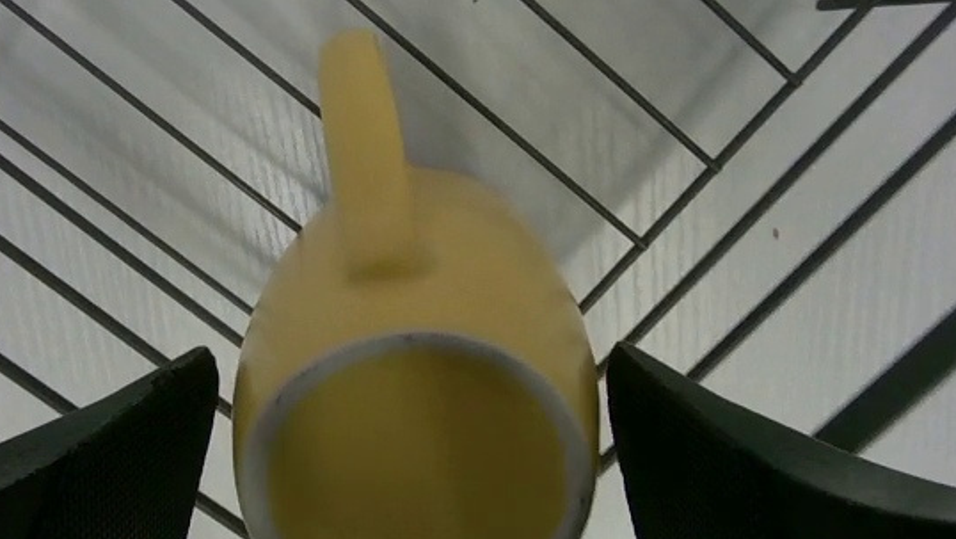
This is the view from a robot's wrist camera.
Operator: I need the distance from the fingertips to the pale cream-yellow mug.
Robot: ~4.4 cm
